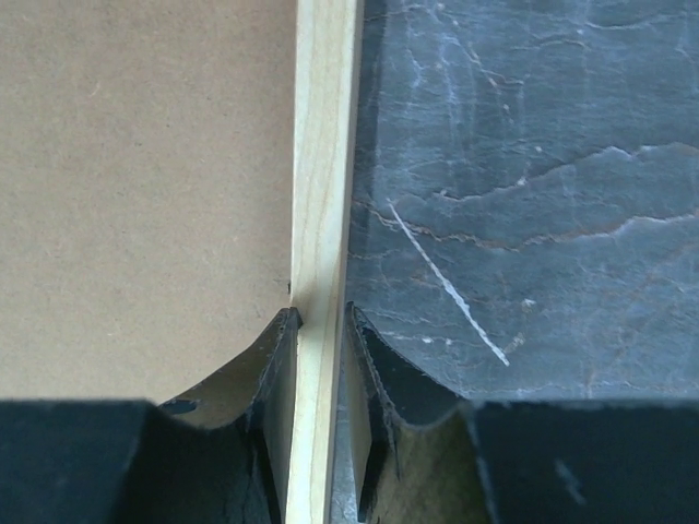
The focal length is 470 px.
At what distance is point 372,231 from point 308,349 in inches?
1.80

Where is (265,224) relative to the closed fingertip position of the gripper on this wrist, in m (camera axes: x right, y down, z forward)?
(-0.017, -0.029, 0.001)

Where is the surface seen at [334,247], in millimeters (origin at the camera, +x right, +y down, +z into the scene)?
(-5, -5, 147)

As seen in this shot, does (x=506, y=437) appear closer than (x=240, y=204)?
Yes

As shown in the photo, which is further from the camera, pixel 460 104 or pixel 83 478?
pixel 460 104

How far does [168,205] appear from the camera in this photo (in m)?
0.15

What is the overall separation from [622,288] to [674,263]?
0.01 metres

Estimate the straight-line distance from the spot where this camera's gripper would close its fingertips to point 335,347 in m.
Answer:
0.02

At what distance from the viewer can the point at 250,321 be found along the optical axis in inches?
6.45

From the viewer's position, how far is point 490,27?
127mm

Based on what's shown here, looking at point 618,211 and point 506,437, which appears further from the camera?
point 618,211

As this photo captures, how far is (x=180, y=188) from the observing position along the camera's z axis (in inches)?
5.94

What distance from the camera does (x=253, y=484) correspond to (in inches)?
2.38

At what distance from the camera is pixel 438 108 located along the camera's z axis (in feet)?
0.45

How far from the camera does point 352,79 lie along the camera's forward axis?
0.13 meters

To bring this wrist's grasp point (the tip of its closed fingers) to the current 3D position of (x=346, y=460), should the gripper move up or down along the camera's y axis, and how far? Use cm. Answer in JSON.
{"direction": "down", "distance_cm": 6.2}

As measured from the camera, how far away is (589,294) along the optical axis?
149 mm

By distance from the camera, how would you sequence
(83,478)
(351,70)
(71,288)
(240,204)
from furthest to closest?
(71,288)
(240,204)
(351,70)
(83,478)

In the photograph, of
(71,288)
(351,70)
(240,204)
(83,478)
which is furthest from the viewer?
(71,288)

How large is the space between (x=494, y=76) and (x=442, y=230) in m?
0.05

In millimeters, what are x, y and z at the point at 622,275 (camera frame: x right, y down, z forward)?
(82, 4, 146)

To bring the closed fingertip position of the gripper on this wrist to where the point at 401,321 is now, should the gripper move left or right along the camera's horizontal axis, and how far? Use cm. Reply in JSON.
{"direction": "right", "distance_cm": 2.7}

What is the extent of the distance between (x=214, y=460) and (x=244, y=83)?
0.12 metres

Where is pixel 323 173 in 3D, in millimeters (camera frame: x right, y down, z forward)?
(-8, -26, 139)

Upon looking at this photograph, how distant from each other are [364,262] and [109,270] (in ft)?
0.30

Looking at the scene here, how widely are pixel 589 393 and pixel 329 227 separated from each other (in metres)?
0.10

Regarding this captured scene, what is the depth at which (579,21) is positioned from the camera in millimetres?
124
